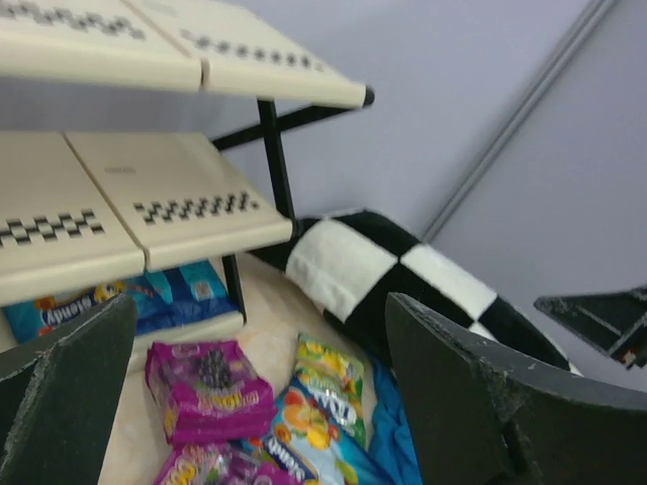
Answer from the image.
Suppose the image is cut down the middle and the two halves trade places. Would the top tier at (182,55) then sit in the right-hand half? Answer: Yes.
After exchanging the two side halves of this picture, would the left half contain the purple bag at (212,396)? Answer: No.
